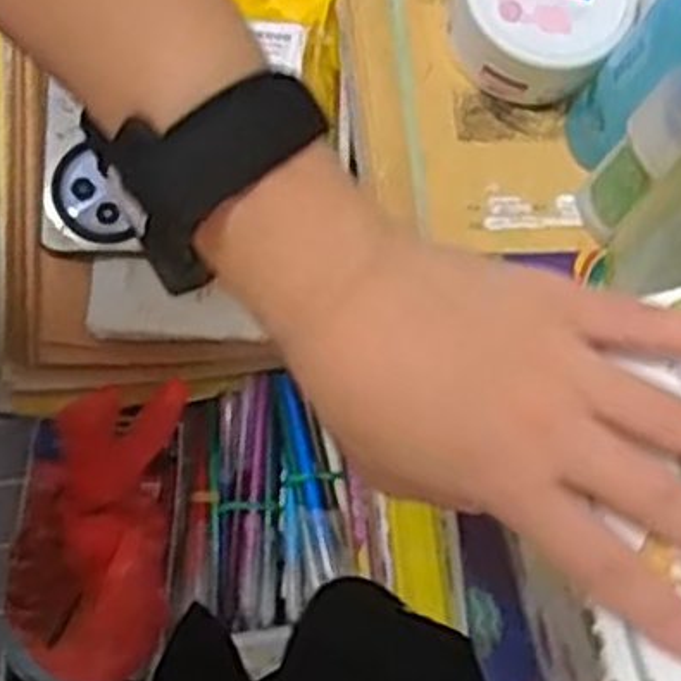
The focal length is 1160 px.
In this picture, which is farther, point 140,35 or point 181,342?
point 181,342

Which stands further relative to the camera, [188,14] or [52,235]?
[52,235]

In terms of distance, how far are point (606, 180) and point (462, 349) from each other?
11.62 inches

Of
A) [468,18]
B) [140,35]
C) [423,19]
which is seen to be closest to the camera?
[140,35]

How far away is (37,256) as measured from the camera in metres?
0.694

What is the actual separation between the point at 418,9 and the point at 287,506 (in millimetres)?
309

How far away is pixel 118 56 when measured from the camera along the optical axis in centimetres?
32.2

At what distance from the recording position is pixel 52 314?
69.3cm

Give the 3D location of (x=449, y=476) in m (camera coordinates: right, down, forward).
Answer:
(0.031, 0.039, 0.341)

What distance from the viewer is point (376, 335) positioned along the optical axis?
335 millimetres

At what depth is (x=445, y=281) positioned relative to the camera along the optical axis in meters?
0.339

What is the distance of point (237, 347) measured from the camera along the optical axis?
0.701 meters

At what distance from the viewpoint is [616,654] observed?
0.353 m

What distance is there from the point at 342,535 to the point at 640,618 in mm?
371

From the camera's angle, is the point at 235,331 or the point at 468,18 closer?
the point at 468,18

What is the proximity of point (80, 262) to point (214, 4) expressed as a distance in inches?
15.06

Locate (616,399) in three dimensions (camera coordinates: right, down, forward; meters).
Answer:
(0.080, 0.016, 0.342)

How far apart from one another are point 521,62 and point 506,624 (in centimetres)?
28.5

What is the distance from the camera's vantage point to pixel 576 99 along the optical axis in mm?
632

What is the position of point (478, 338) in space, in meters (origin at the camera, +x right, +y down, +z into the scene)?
(0.039, -0.001, 0.334)

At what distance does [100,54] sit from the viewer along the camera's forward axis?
0.323 m

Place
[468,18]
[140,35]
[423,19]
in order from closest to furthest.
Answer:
[140,35] < [468,18] < [423,19]

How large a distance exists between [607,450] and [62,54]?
0.634ft
